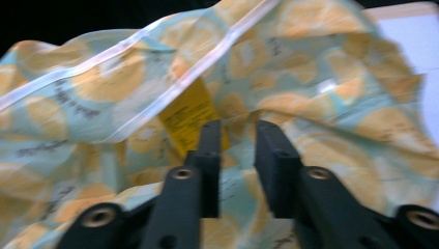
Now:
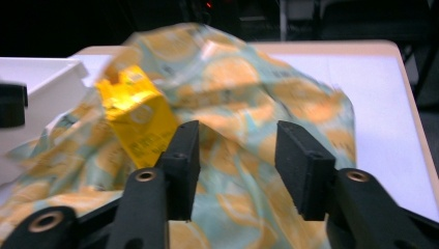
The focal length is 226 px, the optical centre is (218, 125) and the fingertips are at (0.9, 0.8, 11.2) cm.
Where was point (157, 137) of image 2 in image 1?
[193, 110]
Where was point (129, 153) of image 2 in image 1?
[164, 127]
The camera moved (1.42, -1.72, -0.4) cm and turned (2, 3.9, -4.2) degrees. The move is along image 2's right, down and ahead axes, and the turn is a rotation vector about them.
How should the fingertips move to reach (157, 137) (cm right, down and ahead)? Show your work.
In image 1: (193, 110)
Lens distortion: small
With the camera's turn undone = (193, 110) rotated by (-2, -3.9, 4.2) degrees = (178, 115)
Shift in y = 115 - 137 = -22 px
Pixels from centre = 115 - 125 = -10 px
Depth = (focal length * move down - pixels from centre * move ahead) / shift = (226 * (-1.72) - (-10) * (-0.4)) / (-22) = (-388.72 - 4) / (-22) = -392.72 / (-22) = 17.9 cm
Right of the camera = (x - centre x) * depth / focal length = (157 - 218) * 17.9 / 226 = -4.8 cm
Down from the camera = (y - centre y) * depth / focal length = (137 - 125) * 17.9 / 226 = 1.0 cm
From the fingertips = (right, down, depth) - fingertips = (-4.8, 1.0, 17.9) - (0.9, 0.8, 11.2) = (-5.7, 0.2, 6.7) cm
Would the fingertips close on that exact spot? no
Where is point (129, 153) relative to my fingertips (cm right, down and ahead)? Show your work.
In image 1: (164, 127)
Lens distortion: small
With the camera's turn undone = (164, 127) rotated by (-2, -3.9, 4.2) degrees = (147, 130)
Shift in y = 130 - 153 = -23 px
Pixels from centre = 130 - 125 = 5 px
Depth = (focal length * move down - pixels from centre * move ahead) / shift = (226 * (-1.72) - 5 * (-0.4)) / (-23) = (-388.72 - (-2)) / (-23) = -386.72 / (-23) = 16.8 cm
Right of the camera = (x - centre x) * depth / focal length = (129 - 218) * 16.8 / 226 = -6.6 cm
Down from the camera = (y - centre y) * depth / focal length = (153 - 125) * 16.8 / 226 = 2.1 cm
From the fingertips = (right, down, depth) - fingertips = (-6.6, 2.1, 16.8) - (0.9, 0.8, 11.2) = (-7.5, 1.3, 5.6) cm
Would the fingertips close on that exact spot? no
